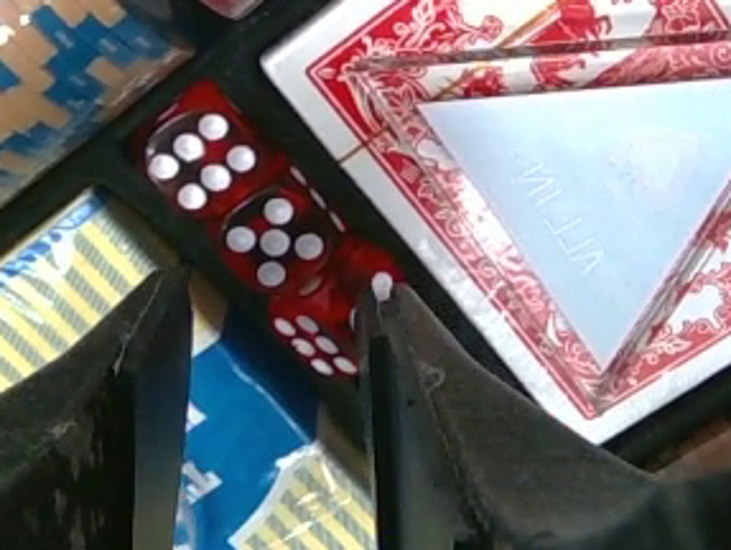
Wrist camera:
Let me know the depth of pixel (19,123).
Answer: 13.2 cm
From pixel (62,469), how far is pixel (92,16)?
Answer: 6.5 cm
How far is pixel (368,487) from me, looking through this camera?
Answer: 18.2 cm
